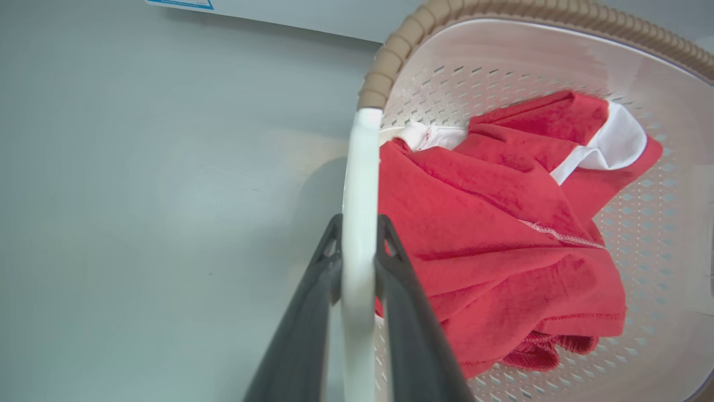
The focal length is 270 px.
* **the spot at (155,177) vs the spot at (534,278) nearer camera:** The spot at (534,278).
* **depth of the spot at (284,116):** 211 millimeters.
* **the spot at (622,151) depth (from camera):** 182 millimeters.
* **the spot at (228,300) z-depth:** 205 millimeters.
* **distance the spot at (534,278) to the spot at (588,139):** 108 millimeters.
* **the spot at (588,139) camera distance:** 182 millimeters.
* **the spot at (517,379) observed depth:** 202 millimeters.
